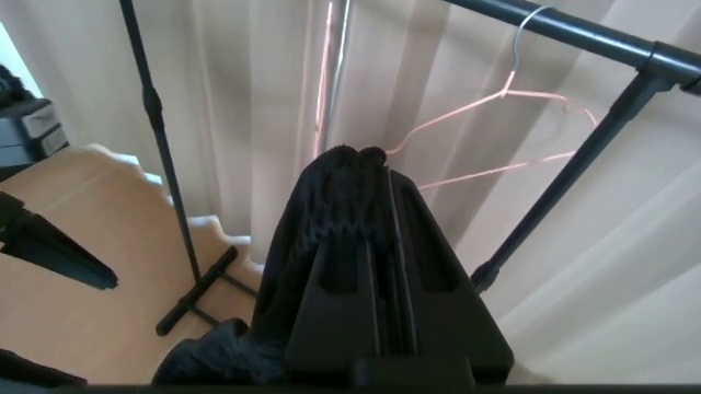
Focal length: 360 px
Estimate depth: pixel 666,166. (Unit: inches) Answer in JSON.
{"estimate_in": 23.1}
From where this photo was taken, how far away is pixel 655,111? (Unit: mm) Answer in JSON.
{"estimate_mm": 549}
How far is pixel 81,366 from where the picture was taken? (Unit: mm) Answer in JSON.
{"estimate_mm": 1119}
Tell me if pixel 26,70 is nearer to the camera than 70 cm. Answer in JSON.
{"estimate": false}
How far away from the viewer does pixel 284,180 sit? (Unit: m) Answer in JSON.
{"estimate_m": 1.108}
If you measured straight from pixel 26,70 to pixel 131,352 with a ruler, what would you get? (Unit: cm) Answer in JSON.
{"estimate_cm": 122.7}
